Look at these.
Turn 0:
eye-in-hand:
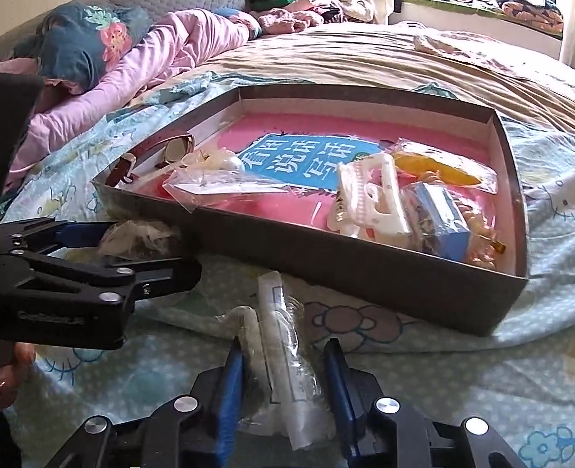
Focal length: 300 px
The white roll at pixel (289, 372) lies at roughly 0.10 m from the camera.
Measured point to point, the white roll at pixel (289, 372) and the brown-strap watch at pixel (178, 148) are 0.25 m apart.
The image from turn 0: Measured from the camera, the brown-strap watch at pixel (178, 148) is 0.28 m away.
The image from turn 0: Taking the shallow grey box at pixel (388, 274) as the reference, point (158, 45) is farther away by 0.60 m.
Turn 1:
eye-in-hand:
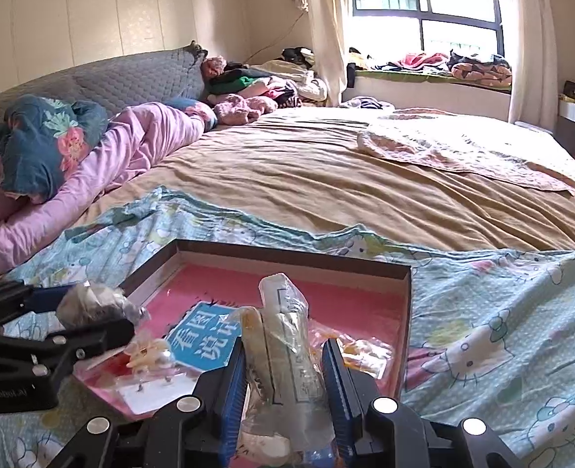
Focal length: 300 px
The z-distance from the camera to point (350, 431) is 0.07 m.
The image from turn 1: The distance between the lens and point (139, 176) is 0.92 m.
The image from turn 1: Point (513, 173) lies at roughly 0.58 m from the camera.
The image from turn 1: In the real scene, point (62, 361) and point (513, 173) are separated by 0.84 m, point to point.
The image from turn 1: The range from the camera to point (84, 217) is 0.69 m.
